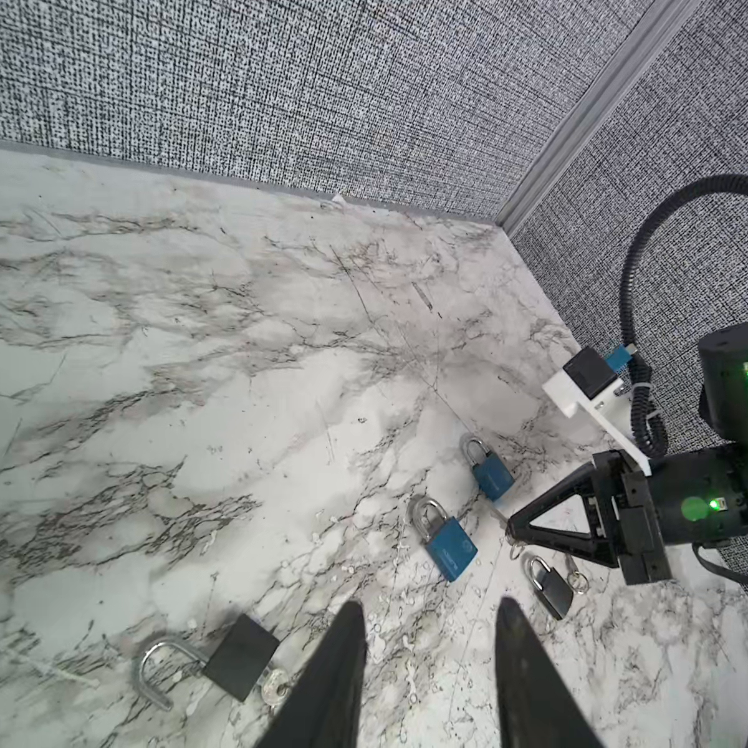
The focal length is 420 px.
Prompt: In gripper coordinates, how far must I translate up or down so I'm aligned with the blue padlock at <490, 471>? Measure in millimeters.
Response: 167 millimetres down

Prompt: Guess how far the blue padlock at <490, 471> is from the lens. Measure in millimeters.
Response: 409 millimetres

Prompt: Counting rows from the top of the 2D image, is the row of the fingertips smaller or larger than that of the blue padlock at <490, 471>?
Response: larger

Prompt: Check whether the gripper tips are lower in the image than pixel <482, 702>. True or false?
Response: false

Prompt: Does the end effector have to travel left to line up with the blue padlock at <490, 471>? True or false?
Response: false

